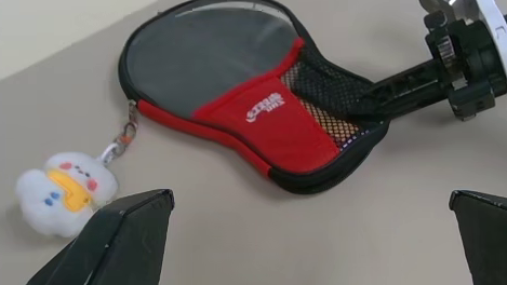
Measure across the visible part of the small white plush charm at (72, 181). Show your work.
Real span ~ 5.9 cm
Edge pixels: (31, 223), (96, 158)
Span in the image = sqrt((96 - 31)**2 + (223 - 158)**2) = 92 px
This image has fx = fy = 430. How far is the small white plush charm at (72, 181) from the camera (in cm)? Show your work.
Depth = focal length * real span / span in the image = 430 * 5.9 / 92 = 27.6 cm
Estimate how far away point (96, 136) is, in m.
0.34
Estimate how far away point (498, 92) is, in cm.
26.7
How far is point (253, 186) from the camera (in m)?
0.31
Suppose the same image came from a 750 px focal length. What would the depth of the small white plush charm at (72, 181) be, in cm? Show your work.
Depth = focal length * real span / span in the image = 750 * 5.9 / 92 = 48.1 cm
